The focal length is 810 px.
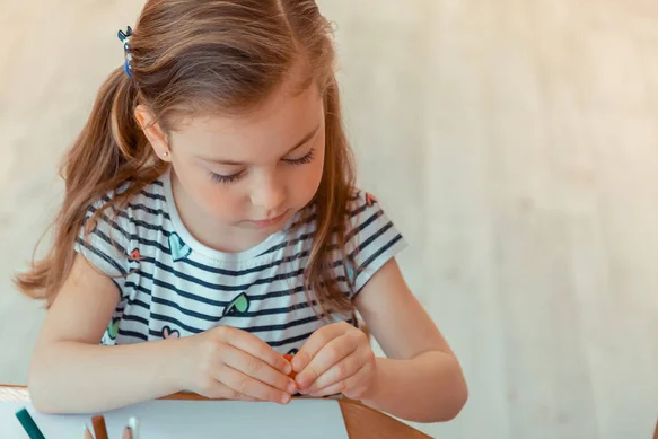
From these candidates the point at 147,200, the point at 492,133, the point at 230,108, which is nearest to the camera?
the point at 230,108

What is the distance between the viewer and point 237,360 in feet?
2.31

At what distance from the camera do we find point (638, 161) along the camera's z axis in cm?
218

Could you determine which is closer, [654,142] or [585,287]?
[585,287]

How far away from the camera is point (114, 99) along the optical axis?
886 millimetres

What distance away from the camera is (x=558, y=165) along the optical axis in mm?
2154

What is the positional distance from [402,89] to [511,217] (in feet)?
1.83

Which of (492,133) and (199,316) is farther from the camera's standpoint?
(492,133)

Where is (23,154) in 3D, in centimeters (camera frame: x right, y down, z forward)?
(-78, -17, 206)

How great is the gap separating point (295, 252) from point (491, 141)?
4.48 ft

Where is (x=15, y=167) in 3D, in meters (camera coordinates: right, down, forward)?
(-0.79, -0.13, 2.03)

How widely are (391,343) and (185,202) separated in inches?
11.5

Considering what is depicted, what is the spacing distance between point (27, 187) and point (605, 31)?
1.86 metres

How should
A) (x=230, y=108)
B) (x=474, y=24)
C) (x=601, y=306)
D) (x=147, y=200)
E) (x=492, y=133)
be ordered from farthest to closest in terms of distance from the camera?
(x=474, y=24)
(x=492, y=133)
(x=601, y=306)
(x=147, y=200)
(x=230, y=108)

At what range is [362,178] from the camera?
2080mm

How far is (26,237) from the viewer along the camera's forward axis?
1863 mm

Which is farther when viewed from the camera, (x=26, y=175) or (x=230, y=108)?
(x=26, y=175)

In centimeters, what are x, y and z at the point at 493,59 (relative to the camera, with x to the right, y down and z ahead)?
(51, -49, 248)

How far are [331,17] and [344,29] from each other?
3.1 inches

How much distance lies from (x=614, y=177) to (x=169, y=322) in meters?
1.53

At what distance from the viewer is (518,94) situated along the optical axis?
7.77 feet

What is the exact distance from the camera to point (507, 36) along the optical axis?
8.48 feet

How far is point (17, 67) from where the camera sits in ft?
7.58
